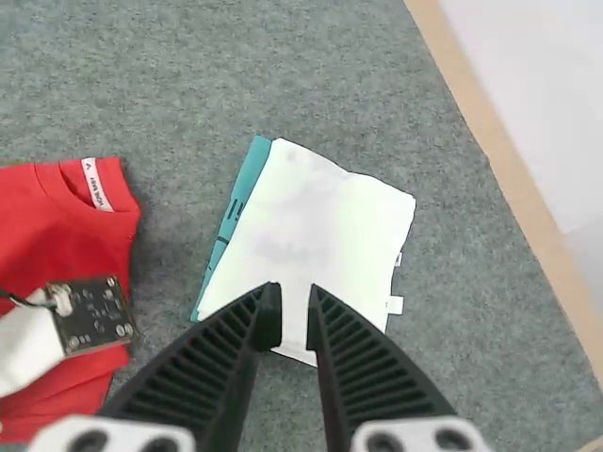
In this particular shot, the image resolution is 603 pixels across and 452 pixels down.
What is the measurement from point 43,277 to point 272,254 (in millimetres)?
165

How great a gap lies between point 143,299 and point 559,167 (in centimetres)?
44.7

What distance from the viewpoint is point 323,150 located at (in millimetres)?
419

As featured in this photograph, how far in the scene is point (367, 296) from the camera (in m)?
0.331

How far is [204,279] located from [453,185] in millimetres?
273

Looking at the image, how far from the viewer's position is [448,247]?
0.419 m

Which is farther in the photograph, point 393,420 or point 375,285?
point 375,285

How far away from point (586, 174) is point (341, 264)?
30.6 cm

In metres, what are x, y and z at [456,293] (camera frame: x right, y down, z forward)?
(0.138, 0.063, 0.403)

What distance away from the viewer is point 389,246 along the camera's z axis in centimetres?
34.5

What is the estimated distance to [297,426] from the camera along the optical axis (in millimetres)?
318

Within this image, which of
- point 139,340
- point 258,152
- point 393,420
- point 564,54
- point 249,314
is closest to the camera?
point 393,420

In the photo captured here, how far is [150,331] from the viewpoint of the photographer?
1.047 ft

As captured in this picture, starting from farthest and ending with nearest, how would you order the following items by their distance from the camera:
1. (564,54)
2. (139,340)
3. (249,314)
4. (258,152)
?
(564,54) → (258,152) → (139,340) → (249,314)

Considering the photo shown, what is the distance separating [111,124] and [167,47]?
3.97 inches

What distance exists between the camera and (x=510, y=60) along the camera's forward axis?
489 mm

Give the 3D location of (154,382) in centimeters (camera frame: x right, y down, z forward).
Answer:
(-3.2, 3.2, 8.8)

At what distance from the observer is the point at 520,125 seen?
0.497 meters

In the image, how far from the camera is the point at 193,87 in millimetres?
405

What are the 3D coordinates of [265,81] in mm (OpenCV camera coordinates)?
(-45, -146, 430)

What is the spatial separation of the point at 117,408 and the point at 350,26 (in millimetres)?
495

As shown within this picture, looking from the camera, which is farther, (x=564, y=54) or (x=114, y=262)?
(x=564, y=54)
